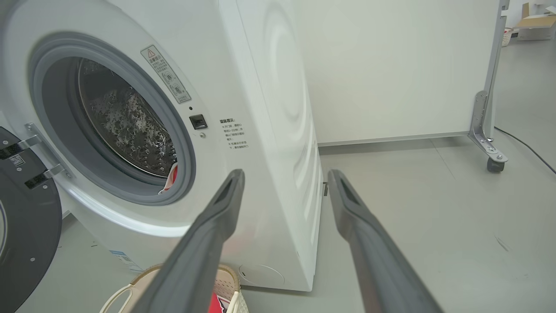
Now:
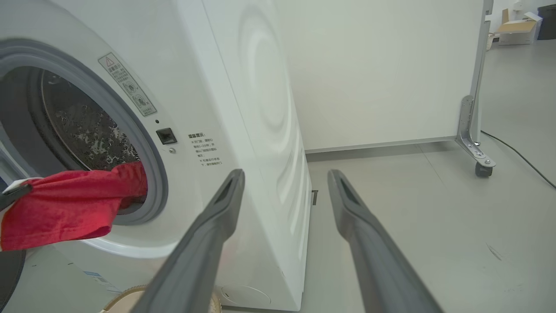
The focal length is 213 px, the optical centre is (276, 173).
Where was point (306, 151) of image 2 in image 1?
[319, 144]
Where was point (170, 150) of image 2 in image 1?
[200, 135]
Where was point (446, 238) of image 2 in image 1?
[455, 229]
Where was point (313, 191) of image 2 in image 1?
[324, 183]
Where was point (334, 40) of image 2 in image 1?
[349, 34]
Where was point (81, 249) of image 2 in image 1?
[109, 228]
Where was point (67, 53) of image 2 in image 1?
[112, 45]
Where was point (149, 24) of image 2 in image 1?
[192, 20]
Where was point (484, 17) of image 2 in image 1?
[500, 13]
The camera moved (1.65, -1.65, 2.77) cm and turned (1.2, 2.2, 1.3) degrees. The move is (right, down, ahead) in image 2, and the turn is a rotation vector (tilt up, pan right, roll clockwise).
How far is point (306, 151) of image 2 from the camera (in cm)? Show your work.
Same point in image 1: (319, 144)
Lens distortion: small
Corrected for the turn = (319, 144) rotated by (-1.2, -2.2, -1.3) degrees = (310, 148)
Disparity in x = 310 − 306 = 4 px, too small to triangulate
Depth by eye ≈ 94.3 cm
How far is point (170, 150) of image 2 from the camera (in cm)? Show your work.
Same point in image 1: (200, 135)
Lens distortion: small
Corrected for the turn = (200, 135) rotated by (-1.2, -2.2, -1.3) degrees = (190, 141)
Disparity in x = 190 − 170 = 20 px
Pixels from centre = 190 − 276 = -86 px
Depth = (focal length × move right − pixels from centre × move ahead) / disparity = (213 × 1.65 − (-86) × 2.77) / 20 = (351.45 − (-238.22)) / 20 = 589.67 / 20 = 29.5 cm
